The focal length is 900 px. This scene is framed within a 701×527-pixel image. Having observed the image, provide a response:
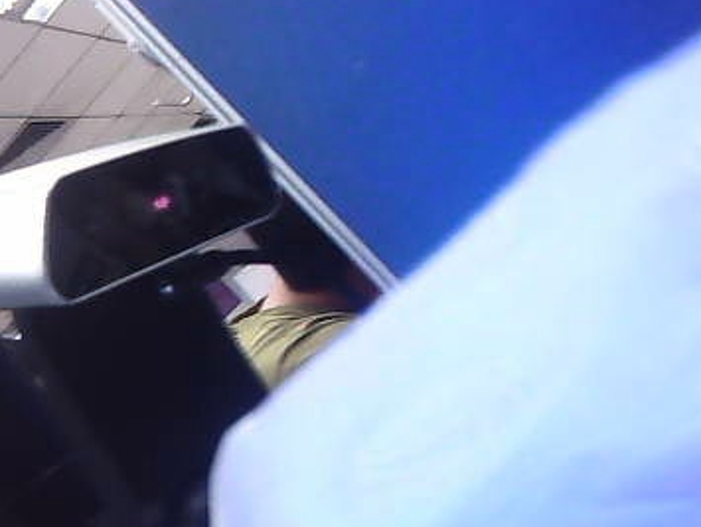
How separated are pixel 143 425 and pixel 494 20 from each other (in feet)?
1.041

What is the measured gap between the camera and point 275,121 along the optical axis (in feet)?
1.529

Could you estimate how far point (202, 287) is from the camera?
209 millimetres

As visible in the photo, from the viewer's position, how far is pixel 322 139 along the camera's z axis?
464 millimetres

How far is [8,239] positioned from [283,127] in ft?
1.029

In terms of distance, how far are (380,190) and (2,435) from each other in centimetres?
26.4

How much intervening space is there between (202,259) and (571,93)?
28.8cm

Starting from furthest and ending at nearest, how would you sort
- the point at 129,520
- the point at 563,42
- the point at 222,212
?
the point at 563,42
the point at 222,212
the point at 129,520

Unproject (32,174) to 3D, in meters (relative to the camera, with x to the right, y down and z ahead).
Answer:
(-0.058, -0.016, 0.166)

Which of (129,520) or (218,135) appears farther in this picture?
(218,135)

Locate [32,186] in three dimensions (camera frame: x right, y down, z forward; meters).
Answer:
(-0.056, -0.013, 0.161)

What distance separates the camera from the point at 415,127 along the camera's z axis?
456 millimetres

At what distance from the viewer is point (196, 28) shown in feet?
1.519

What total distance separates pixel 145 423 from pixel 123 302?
0.026 m

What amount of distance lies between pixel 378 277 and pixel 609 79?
15.0 cm

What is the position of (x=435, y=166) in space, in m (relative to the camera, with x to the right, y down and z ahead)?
(0.043, -0.049, 0.458)

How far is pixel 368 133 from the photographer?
0.460 m

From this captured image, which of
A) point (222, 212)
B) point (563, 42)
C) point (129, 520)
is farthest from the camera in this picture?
point (563, 42)

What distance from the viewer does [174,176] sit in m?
0.189

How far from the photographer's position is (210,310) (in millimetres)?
208

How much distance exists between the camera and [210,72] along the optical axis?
466 millimetres

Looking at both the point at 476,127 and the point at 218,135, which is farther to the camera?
the point at 476,127

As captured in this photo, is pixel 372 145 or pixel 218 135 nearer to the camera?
pixel 218 135
